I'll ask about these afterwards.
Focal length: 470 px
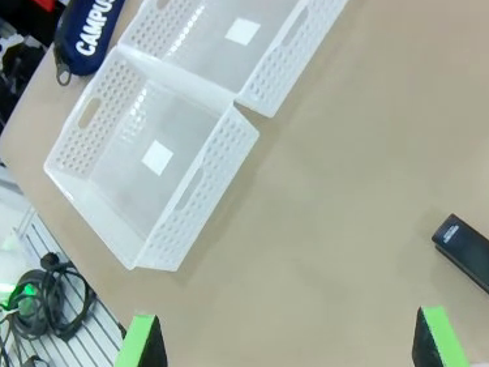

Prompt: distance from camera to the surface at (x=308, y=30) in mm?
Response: 516 mm

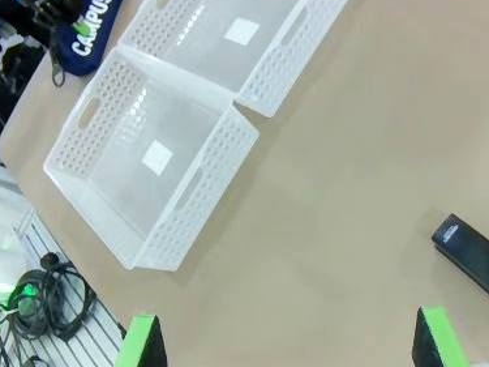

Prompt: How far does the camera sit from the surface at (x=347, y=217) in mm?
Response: 450 mm

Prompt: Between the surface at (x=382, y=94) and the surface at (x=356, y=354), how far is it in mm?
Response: 262 mm

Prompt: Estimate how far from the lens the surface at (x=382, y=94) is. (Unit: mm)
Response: 472 mm

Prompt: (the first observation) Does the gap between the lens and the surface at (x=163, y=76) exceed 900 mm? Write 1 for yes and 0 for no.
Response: 0

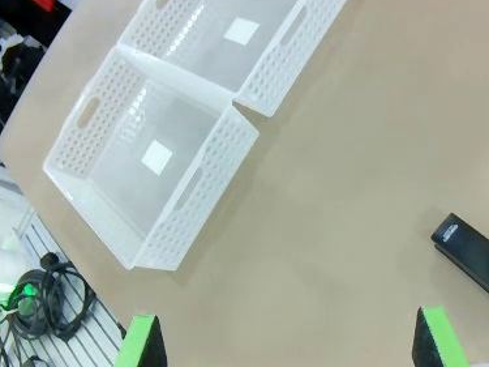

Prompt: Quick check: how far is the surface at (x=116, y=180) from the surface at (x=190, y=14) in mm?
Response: 277 mm

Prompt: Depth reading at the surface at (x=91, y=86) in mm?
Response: 674 mm

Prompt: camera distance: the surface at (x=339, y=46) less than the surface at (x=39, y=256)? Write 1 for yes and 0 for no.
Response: 1

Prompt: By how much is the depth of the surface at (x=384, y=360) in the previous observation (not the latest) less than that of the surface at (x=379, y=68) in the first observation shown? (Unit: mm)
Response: 103 mm

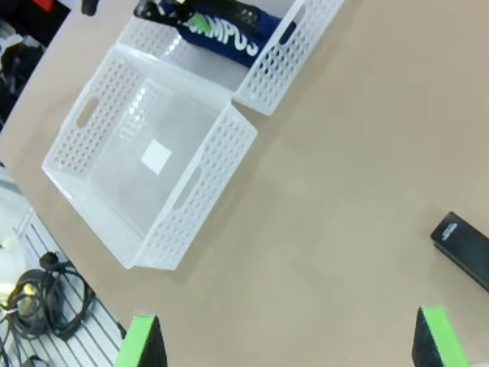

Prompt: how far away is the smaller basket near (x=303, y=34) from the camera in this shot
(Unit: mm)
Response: 515 mm

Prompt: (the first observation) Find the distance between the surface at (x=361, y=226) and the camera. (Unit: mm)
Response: 439 mm

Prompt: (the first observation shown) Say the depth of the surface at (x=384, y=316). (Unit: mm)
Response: 396 mm

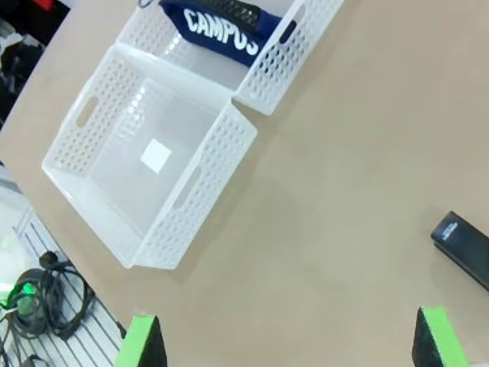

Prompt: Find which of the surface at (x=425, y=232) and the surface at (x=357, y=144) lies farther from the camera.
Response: the surface at (x=357, y=144)

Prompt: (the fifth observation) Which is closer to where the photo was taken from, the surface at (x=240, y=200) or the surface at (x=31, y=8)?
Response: the surface at (x=240, y=200)

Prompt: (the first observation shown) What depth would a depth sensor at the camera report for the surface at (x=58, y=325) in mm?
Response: 862 mm

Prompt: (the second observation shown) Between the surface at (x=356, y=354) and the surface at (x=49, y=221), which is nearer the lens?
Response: the surface at (x=356, y=354)

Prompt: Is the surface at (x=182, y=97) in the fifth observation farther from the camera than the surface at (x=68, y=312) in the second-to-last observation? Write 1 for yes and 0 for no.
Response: 0

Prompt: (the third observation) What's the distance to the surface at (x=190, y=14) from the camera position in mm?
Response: 703 mm

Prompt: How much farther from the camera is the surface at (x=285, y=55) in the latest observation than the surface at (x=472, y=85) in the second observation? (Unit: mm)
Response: 93 mm

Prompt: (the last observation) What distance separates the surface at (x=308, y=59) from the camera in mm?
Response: 542 mm

